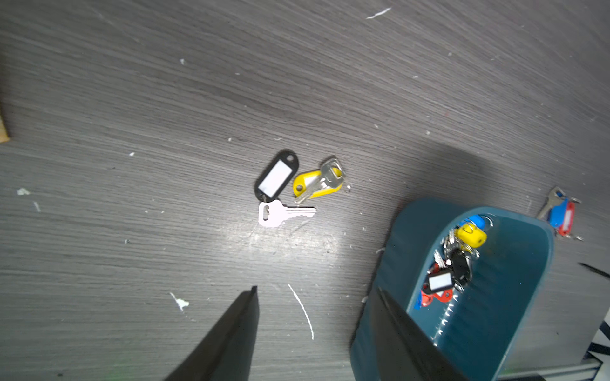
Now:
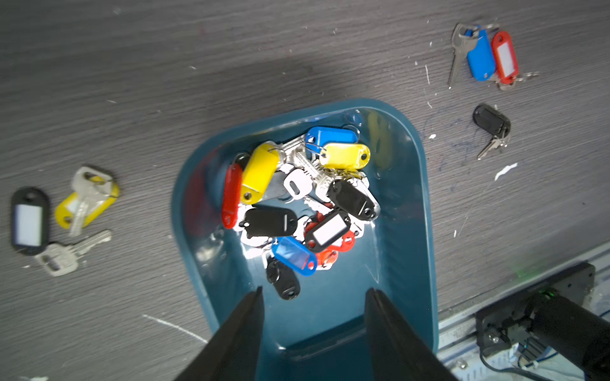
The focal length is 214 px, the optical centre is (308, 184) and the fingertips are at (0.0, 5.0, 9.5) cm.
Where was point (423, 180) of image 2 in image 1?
[537, 285]
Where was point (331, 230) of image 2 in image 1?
[441, 281]
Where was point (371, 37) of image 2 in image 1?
[516, 169]
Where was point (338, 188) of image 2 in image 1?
[458, 255]
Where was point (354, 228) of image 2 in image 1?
[454, 287]
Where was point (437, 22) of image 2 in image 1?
[548, 179]
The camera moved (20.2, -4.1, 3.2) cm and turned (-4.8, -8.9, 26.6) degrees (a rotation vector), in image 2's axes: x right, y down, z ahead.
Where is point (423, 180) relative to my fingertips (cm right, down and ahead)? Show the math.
Same point in image 1: (537, 285)
Lens distortion: small
Without the rotation = (537, 285) rotated by (4.8, 8.9, -26.6) degrees = (642, 141)
Shift in x = 642 - 423 = 219 px
Pixels from centre = 642 - 308 = 334 px
Depth = (focal length * move right - pixels from centre * move ahead) / shift = (214 * 20.2 - 334 * 3.2) / 219 = (4322.8 - 1068.8) / 219 = 3254 / 219 = 14.9 cm
Right of the camera = (x - centre x) * depth / focal length = (423 - 308) * 14.9 / 214 = 8.0 cm
Down from the camera = (y - centre y) * depth / focal length = (180 - 184) * 14.9 / 214 = -0.3 cm
From the fingertips = (right, down, depth) - fingertips = (8.0, -0.3, 14.9) - (0.0, 5.0, 9.5) = (8.0, -5.3, 5.4) cm
Between the fingers? no
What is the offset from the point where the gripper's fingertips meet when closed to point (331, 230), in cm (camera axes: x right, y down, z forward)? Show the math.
Same point in image 1: (441, 281)
Lens distortion: small
Without the rotation = (441, 281) rotated by (4.8, 8.9, -26.6) degrees = (518, 188)
Shift in x = 518 - 331 = 187 px
Pixels from centre = 518 - 308 = 210 px
Depth = (focal length * move right - pixels from centre * move ahead) / shift = (214 * 20.2 - 210 * 3.2) / 187 = (4322.8 - 672) / 187 = 3650.8 / 187 = 19.5 cm
Right of the camera: about 2.1 cm
Down from the camera: about 3.9 cm
From the fingertips = (right, down, depth) - fingertips = (2.1, 3.9, 19.5) - (0.0, 5.0, 9.5) = (2.1, -1.1, 10.0) cm
Between the fingers? no
